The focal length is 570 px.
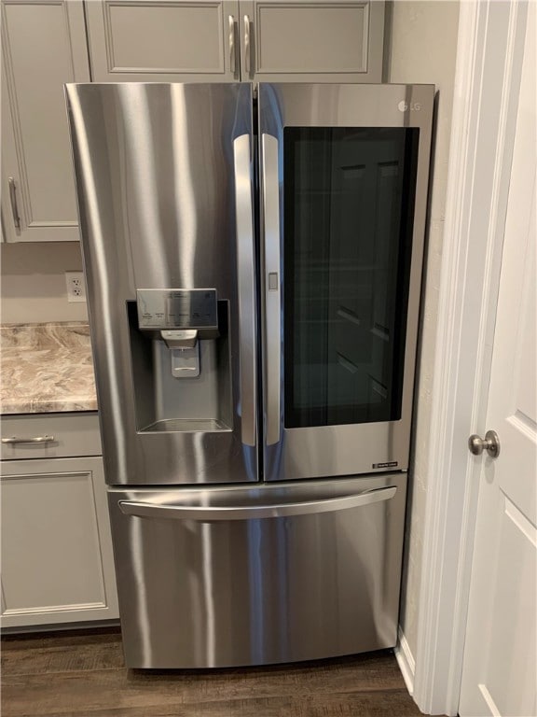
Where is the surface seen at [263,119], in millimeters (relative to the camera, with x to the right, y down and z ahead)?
(-12, -579, 1382)

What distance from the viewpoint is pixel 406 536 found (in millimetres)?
1813

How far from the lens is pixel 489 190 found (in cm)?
132

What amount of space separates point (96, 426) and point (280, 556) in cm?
69

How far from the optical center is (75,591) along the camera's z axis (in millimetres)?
1933

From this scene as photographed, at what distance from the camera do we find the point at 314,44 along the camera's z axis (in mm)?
1757

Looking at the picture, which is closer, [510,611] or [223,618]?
[510,611]

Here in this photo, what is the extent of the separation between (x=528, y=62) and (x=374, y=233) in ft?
1.67

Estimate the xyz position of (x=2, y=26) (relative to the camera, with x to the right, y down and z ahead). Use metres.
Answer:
(-0.80, -0.99, 1.70)

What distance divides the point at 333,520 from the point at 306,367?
486mm

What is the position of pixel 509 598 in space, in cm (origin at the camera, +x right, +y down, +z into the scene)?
(59, 59, 139)

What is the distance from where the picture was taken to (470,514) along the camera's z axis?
5.06ft

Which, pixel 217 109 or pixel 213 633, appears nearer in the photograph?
pixel 217 109

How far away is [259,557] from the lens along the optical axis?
172cm

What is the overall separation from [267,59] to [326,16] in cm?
22

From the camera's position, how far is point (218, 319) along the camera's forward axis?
5.03 feet

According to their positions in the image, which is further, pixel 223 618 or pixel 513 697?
pixel 223 618

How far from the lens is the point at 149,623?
70.0 inches

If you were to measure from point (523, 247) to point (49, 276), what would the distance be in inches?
69.2

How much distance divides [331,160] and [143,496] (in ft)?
3.51

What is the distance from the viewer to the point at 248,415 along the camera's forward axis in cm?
159
